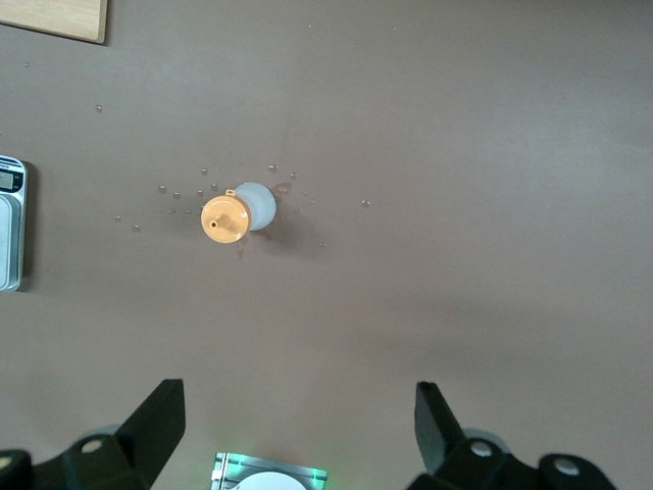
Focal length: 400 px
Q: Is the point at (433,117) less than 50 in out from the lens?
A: yes
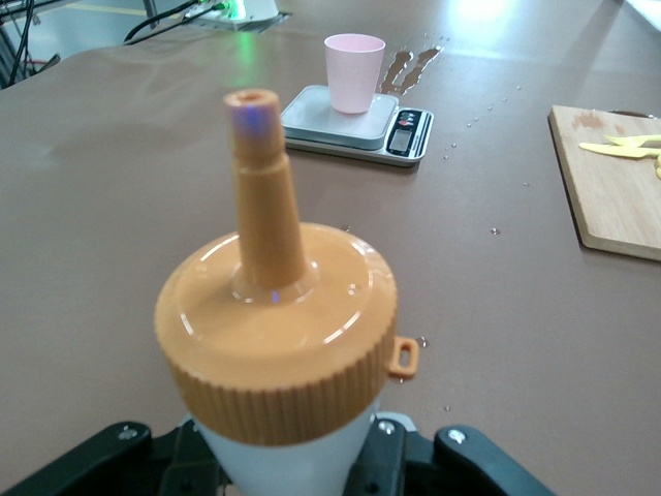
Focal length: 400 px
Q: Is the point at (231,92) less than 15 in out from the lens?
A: no
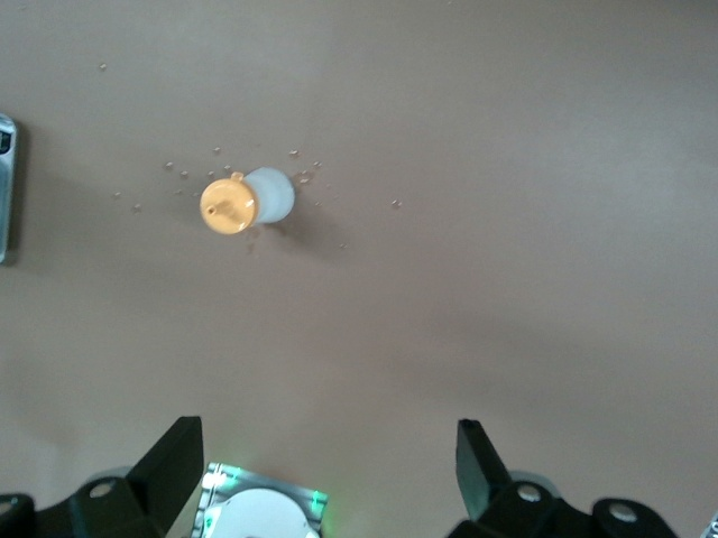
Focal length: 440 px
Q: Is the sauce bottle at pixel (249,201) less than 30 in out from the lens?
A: yes
